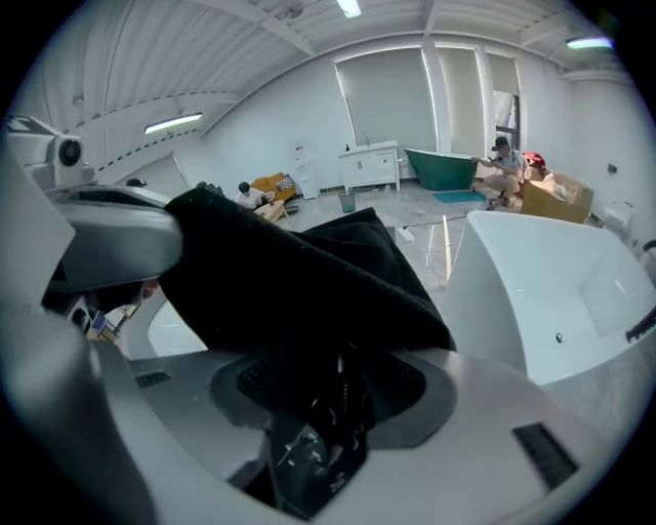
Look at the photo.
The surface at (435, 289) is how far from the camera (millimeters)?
960 mm
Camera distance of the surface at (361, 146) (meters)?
2.684 m
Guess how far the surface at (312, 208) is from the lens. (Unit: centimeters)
287.2 cm
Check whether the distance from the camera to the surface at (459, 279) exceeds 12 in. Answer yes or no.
Yes
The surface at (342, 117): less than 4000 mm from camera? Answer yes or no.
Yes
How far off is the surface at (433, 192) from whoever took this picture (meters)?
2.188 m
